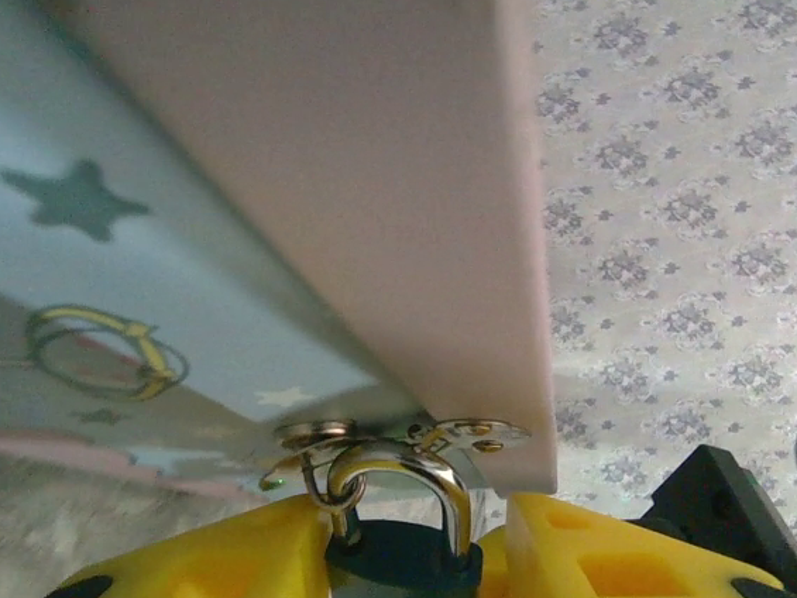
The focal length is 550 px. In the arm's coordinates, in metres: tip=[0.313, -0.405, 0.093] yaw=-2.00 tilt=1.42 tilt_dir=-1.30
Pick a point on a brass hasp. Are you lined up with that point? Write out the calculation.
Brass hasp: at (426, 435)
Where the gripper would land if it went straight down: (45, 507)
Gap right in the picture ≈ -0.011 m (measured parallel to the ground, though from here the point appears right of the landing spot)
Gap up in the picture ≈ 0.015 m
Picture right, in the arm's axes = (cos(yaw), sin(yaw)) = (cos(-2.00), sin(-2.00)) = (-0.416, -0.909)
Picture up, in the arm's axes = (-sin(yaw), cos(yaw)) = (0.909, -0.416)
Move = gap right * picture right + gap up * picture up = -0.011 * (-0.416, -0.909) + 0.015 * (0.909, -0.416) = (0.018, 0.004) m
Goal = tip + move = (0.313, -0.405) + (0.018, 0.004) = (0.331, -0.401) m
Length of the move = sqrt(0.018^2 + 0.004^2) = 0.018 m
Lined up (within 0.02 m)? 0.018 < 0.02, so yes
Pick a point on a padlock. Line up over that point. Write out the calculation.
Padlock: at (402, 588)
Where the gripper would land if it went straight down: (45, 507)
Gap right in the picture ≈ -0.012 m (measured parallel to the ground, though from here the point appears right of the landing spot)
Gap up in the picture ≈ -0.008 m
Picture right, in the arm's axes = (cos(yaw), sin(yaw)) = (cos(-2.00), sin(-2.00)) = (-0.416, -0.909)
Picture up, in the arm's axes = (-sin(yaw), cos(yaw)) = (0.909, -0.416)
Move = gap right * picture right + gap up * picture up = -0.012 * (-0.416, -0.909) + (-0.008) * (0.909, -0.416) = (-0.002, 0.014) m
Goal = tip + move = (0.313, -0.405) + (-0.002, 0.014) = (0.311, -0.391) m
Length of the move = sqrt((-0.002)^2 + 0.014^2) = 0.014 m
Lined up to begin with (within 0.02 m)? 0.014 < 0.02, so yes
